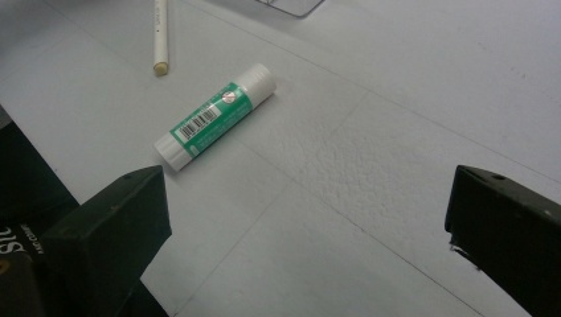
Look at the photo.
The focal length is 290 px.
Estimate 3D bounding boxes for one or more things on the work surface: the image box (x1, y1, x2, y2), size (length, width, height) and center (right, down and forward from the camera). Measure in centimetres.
green white glue stick: [155, 63, 277, 172], [9.6, 2.2, 2.7], [-4.1, -2.8, 21.0] cm

